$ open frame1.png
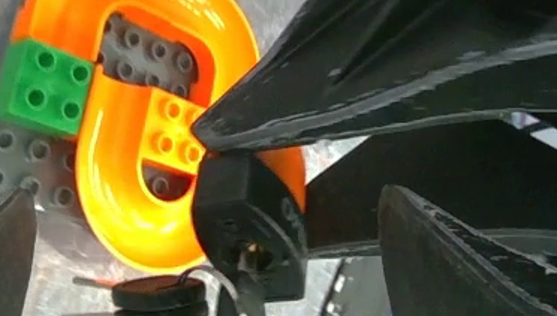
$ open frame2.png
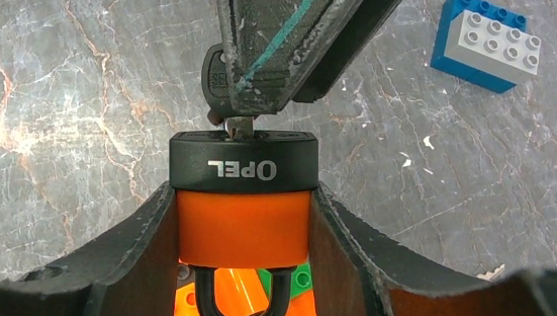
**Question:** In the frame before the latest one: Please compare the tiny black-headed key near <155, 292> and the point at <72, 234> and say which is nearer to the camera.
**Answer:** The tiny black-headed key near <155, 292>

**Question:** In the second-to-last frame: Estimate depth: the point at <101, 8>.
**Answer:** Roughly 0.270 metres

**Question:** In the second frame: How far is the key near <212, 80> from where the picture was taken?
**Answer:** Roughly 0.133 metres

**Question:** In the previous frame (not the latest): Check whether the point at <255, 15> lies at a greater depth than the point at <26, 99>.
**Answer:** Yes

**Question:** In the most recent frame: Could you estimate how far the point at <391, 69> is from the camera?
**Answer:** Roughly 0.347 metres

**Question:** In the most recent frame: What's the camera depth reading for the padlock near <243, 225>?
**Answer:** Roughly 0.132 metres

